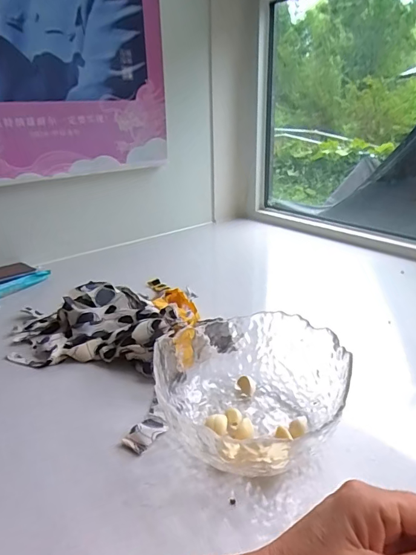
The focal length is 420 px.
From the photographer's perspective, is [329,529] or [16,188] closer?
[329,529]

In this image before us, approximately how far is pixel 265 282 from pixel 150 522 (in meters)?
0.837

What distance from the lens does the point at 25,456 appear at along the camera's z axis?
2.294ft

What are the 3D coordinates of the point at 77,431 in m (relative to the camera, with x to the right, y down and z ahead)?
(-0.225, 0.264, 0.714)

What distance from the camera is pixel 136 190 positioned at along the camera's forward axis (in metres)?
0.982

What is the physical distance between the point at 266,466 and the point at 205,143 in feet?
2.940

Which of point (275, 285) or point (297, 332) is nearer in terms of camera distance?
point (297, 332)

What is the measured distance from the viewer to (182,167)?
103.0 centimetres

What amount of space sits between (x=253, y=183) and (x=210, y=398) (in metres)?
0.824

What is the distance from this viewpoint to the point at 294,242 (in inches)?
43.12

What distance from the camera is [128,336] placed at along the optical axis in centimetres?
53.3

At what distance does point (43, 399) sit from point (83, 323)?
0.756 ft

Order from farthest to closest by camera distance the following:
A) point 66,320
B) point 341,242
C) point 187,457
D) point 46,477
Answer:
point 341,242, point 46,477, point 66,320, point 187,457

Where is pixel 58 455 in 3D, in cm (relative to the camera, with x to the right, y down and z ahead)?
(-24.9, 29.8, 69.5)

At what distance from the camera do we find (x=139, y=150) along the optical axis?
94.7cm

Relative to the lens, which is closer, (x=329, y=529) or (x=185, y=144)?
(x=329, y=529)

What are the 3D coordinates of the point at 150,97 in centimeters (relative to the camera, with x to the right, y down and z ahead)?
(-12.8, -40.3, 92.8)

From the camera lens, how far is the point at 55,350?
1.811 ft

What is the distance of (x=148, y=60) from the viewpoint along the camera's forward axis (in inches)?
34.66

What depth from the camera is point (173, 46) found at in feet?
3.019

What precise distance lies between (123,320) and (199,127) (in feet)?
2.190

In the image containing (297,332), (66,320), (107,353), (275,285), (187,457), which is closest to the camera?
(187,457)

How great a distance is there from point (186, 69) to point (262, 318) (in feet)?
2.378
